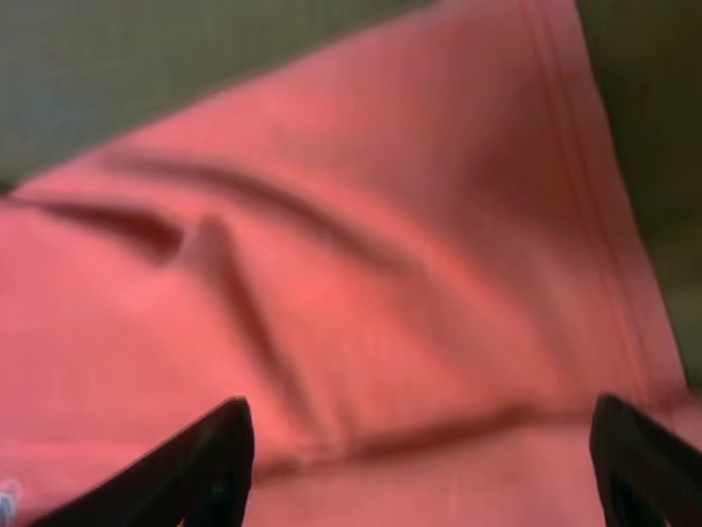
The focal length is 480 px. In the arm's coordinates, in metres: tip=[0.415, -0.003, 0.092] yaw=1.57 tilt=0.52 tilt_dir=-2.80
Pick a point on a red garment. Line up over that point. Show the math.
Red garment: pixel (342, 251)
Spot straight below the gripper: (465, 360)
Offset right in the picture ≈ -0.053 m
Offset up in the picture ≈ 0.046 m
Picture right, in the arm's axes = (cos(yaw), sin(yaw)) = (cos(1.57), sin(1.57)) = (0.001, 1.000)
Picture up, in the arm's axes = (-sin(yaw), cos(yaw)) = (-1.000, 0.001)
Move = offset right × picture right + offset up × picture up = -0.053 × (0.001, 1.000) + 0.046 × (-1.000, 0.001) = (-0.046, -0.053) m
New position = tip + move = (0.415, -0.003) + (-0.046, -0.053) = (0.369, -0.056) m
Distance to move = √((-0.046)² + (-0.053)²) = 0.070 m
Lined up before moving (within 0.02 m)? 0.070 ≥ 0.02, so no
